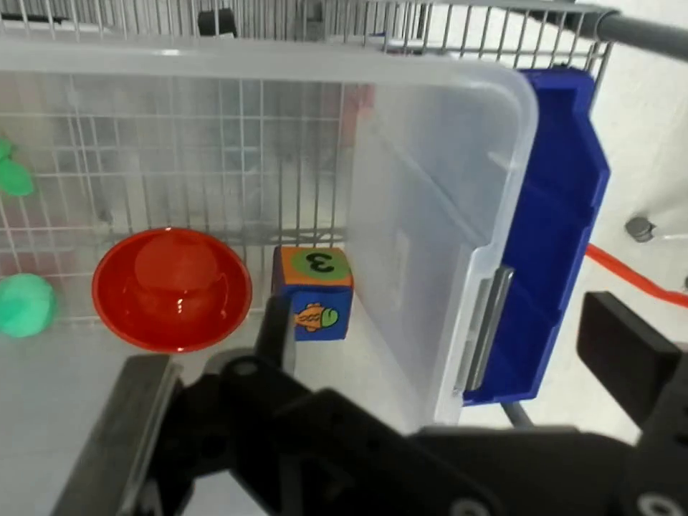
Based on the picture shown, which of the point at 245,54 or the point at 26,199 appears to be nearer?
the point at 245,54

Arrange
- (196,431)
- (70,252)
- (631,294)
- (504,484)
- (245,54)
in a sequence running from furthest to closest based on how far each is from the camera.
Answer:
(631,294)
(70,252)
(245,54)
(196,431)
(504,484)

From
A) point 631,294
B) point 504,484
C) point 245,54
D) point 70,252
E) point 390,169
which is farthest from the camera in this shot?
point 631,294

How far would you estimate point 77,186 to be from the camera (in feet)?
1.72

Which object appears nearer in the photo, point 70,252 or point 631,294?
point 70,252

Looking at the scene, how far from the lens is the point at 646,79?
1322mm

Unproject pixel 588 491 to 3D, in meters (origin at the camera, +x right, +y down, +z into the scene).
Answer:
(0.038, 0.036, 0.081)

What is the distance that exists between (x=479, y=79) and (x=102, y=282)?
16.44 inches

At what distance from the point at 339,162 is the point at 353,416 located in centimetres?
48.8

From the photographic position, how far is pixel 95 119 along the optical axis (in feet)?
1.63

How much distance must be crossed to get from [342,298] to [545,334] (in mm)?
222

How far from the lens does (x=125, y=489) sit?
80 mm

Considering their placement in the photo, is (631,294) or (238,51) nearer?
(238,51)

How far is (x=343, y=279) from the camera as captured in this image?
54.1 centimetres

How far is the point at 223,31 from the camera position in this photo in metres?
0.51

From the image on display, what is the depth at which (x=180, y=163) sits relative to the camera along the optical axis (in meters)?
0.53

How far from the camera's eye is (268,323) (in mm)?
137

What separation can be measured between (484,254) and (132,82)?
0.36m

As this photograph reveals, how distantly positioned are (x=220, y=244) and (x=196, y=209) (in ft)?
0.20

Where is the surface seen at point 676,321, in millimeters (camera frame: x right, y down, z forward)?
(1141, 218, 1797)

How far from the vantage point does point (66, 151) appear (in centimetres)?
50.5

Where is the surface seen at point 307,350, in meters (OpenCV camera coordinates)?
(-0.040, 0.100, 0.568)

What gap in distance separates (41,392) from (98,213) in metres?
0.20
